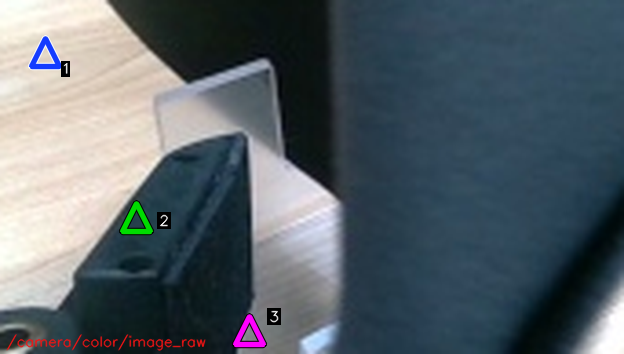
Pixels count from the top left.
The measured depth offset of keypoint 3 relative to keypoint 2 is 13 cm.
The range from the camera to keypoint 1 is 27 cm.
